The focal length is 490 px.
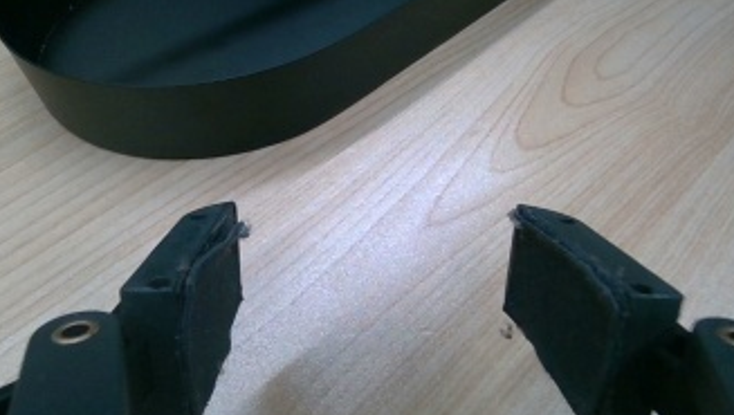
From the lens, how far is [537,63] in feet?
0.636

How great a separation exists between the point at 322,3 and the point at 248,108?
9.5 cm

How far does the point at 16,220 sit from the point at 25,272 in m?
0.021

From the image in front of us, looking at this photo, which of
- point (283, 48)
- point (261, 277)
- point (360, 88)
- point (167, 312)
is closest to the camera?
point (167, 312)

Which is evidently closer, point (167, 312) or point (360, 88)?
point (167, 312)

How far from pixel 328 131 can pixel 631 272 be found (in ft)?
0.376

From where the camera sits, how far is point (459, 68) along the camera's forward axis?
0.629 ft

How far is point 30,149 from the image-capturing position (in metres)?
0.161

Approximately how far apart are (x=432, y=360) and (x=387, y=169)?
64 millimetres

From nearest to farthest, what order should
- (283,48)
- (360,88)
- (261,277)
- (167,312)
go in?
1. (167,312)
2. (261,277)
3. (360,88)
4. (283,48)

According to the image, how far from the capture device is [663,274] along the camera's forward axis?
0.450 feet

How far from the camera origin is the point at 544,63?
7.63 inches

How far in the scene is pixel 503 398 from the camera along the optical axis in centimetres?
11.5

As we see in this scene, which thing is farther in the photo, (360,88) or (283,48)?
(283,48)

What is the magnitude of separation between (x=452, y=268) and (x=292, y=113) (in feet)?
0.233

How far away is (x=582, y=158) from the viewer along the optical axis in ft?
0.537

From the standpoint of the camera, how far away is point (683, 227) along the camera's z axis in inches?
5.80

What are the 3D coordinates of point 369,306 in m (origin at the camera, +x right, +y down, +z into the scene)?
(0.000, 0.026, 0.129)

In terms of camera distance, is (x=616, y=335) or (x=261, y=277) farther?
(x=261, y=277)

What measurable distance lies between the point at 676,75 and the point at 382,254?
13.7 centimetres

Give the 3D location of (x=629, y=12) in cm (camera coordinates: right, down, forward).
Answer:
(11.1, -8.3, 21.6)

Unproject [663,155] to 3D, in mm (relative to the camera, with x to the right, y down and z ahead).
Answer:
(95, -17, 165)

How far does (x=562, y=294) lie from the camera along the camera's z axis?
0.268 ft
